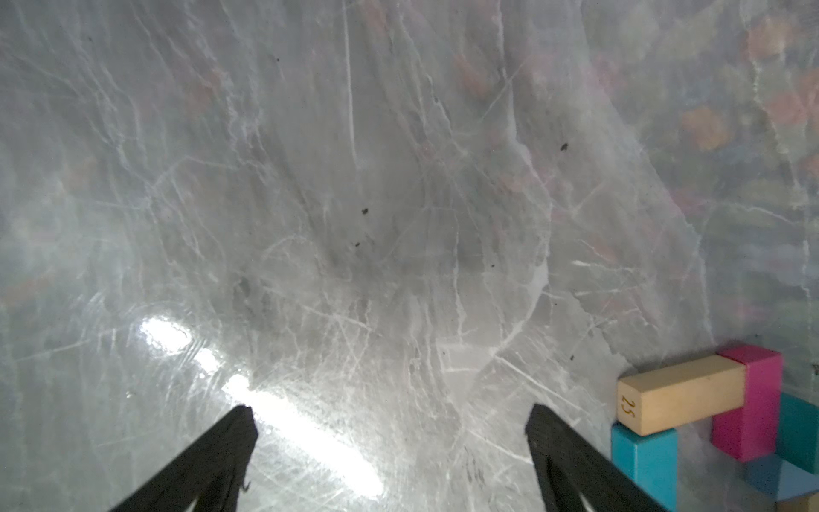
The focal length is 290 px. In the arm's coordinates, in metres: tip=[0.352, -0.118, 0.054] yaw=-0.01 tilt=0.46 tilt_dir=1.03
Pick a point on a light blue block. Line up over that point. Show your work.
Light blue block: pixel (644, 457)
Where the gripper would land: (378, 363)
Gap right in the picture ≈ 0.146 m
Gap up in the picture ≈ -0.059 m
Picture right, in the arm's axes = (cos(yaw), sin(yaw)) = (cos(-0.01), sin(-0.01)) = (1.000, -0.010)
Picture up, in the arm's axes = (-sin(yaw), cos(yaw)) = (0.010, 1.000)
Move = gap right × picture right + gap up × picture up = 0.146 × (1.000, -0.010) + (-0.059) × (0.010, 1.000) = (0.145, -0.060) m
New position = tip + move = (0.352, -0.118) + (0.145, -0.060) = (0.497, -0.178) m
Length of the move = √(0.145² + (-0.060)²) = 0.157 m
Lined up before moving (within 0.02 m)? 0.157 ≥ 0.02, so no
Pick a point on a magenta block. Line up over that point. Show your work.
Magenta block: pixel (732, 434)
Where the gripper would land: (378, 363)
Gap right in the picture ≈ 0.218 m
Gap up in the picture ≈ -0.060 m
Picture right, in the arm's axes = (cos(yaw), sin(yaw)) = (cos(-0.01), sin(-0.01)) = (1.000, -0.010)
Picture up, in the arm's axes = (-sin(yaw), cos(yaw)) = (0.010, 1.000)
Move = gap right × picture right + gap up × picture up = 0.218 × (1.000, -0.010) + (-0.060) × (0.010, 1.000) = (0.217, -0.062) m
New position = tip + move = (0.352, -0.118) + (0.217, -0.062) = (0.569, -0.180) m
Length of the move = √(0.217² + (-0.062)²) = 0.226 m
Lined up before moving (within 0.02 m)? 0.226 ≥ 0.02, so no
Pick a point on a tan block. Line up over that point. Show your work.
Tan block: pixel (675, 395)
Where the gripper would land: (378, 363)
Gap right in the picture ≈ 0.163 m
Gap up in the picture ≈ -0.027 m
Picture right, in the arm's axes = (cos(yaw), sin(yaw)) = (cos(-0.01), sin(-0.01)) = (1.000, -0.010)
Picture up, in the arm's axes = (-sin(yaw), cos(yaw)) = (0.010, 1.000)
Move = gap right × picture right + gap up × picture up = 0.163 × (1.000, -0.010) + (-0.027) × (0.010, 1.000) = (0.163, -0.029) m
New position = tip + move = (0.352, -0.118) + (0.163, -0.029) = (0.515, -0.147) m
Length of the move = √(0.163² + (-0.029)²) = 0.166 m
Lined up before moving (within 0.02 m)? 0.166 ≥ 0.02, so no
